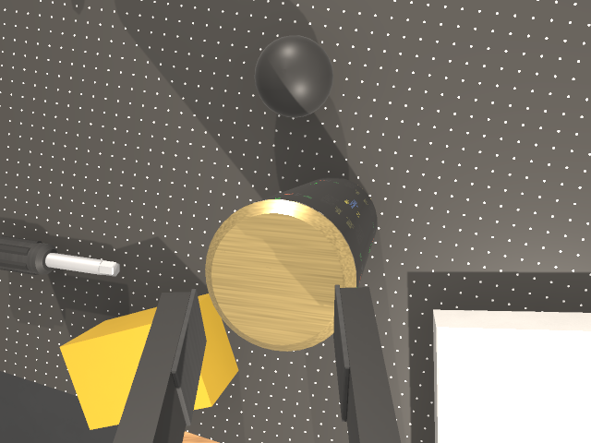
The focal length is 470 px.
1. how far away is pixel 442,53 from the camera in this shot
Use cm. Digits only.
25.6
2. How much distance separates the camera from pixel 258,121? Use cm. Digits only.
28.5
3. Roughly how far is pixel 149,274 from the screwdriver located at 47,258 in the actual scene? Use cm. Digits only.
6.9
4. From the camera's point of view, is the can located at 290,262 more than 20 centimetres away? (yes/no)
no
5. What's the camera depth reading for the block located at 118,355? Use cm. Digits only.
27.9
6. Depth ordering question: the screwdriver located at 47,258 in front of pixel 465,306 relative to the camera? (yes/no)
no
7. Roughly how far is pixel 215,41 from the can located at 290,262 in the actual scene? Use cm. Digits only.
18.5
